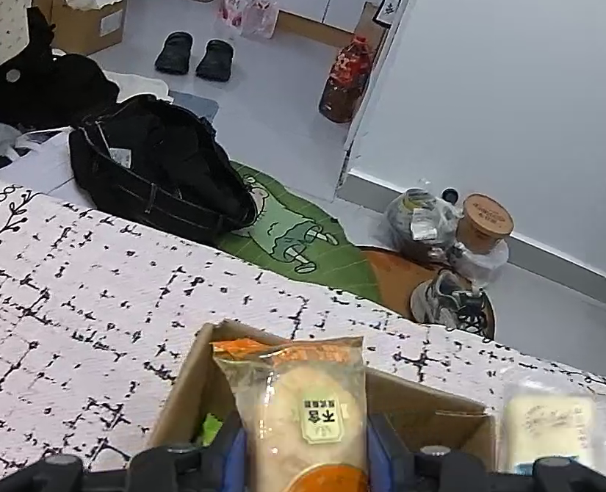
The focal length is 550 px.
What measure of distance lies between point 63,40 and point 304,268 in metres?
1.164

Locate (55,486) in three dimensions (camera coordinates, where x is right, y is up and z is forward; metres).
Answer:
(-0.042, -0.040, 0.079)

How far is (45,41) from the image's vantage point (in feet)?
3.943

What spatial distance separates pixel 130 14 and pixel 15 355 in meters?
2.141

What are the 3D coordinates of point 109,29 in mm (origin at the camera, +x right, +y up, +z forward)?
(-663, 759, 1705)

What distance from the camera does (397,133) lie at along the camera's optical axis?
1317 mm

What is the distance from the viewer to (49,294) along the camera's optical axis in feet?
1.204

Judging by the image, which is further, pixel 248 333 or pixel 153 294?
pixel 153 294

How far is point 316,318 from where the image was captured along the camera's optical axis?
0.408 meters

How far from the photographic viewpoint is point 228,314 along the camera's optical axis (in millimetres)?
391

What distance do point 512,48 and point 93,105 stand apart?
101.9 cm

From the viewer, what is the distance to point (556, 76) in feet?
3.705

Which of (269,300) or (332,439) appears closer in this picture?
(332,439)

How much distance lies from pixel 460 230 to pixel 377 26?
724 mm

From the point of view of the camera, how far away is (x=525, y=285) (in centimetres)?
137.1

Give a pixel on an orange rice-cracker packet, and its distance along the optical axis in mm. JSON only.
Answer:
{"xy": [308, 467], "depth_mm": 123}

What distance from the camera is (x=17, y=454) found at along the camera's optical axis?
26.6 centimetres

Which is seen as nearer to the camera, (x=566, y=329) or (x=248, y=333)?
(x=248, y=333)
